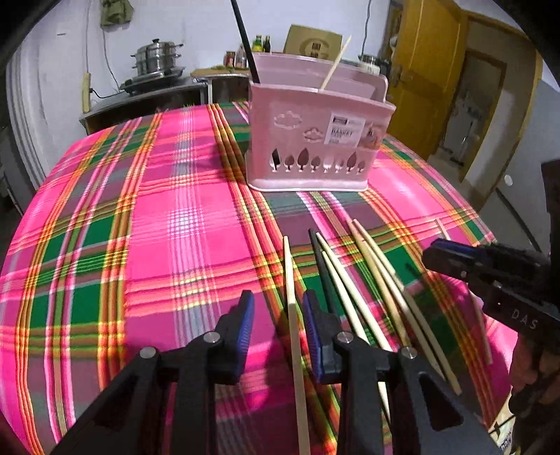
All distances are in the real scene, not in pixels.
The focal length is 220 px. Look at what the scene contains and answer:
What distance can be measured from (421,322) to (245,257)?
153mm

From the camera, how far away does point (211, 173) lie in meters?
0.234

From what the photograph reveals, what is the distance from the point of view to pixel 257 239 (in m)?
0.176

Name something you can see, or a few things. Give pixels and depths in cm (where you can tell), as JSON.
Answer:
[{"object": "table", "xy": [87, 228]}, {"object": "single pale chopstick", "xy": [289, 280], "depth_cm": 15.2}, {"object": "yellow door", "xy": [426, 70]}, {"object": "pink plastic basket", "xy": [308, 139], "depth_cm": 18.5}, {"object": "steel steamer pot", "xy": [157, 59]}]

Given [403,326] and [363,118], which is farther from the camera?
[363,118]

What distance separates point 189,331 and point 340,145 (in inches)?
8.13

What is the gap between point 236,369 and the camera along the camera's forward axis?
67 mm

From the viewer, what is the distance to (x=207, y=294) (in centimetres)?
14.1

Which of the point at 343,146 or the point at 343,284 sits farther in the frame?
the point at 343,146

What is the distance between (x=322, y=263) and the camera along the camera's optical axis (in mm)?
165

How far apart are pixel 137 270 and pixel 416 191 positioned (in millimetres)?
349

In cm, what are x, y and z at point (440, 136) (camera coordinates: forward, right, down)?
(232.1, 254.3, -161.9)

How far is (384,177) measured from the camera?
0.270 metres

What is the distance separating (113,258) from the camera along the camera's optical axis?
0.482 ft

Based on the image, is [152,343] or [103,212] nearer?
[152,343]

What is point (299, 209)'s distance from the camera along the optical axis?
0.205 m

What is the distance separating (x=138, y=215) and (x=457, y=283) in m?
0.337

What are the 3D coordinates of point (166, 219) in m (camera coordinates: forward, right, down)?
(0.180, -0.102, -0.019)
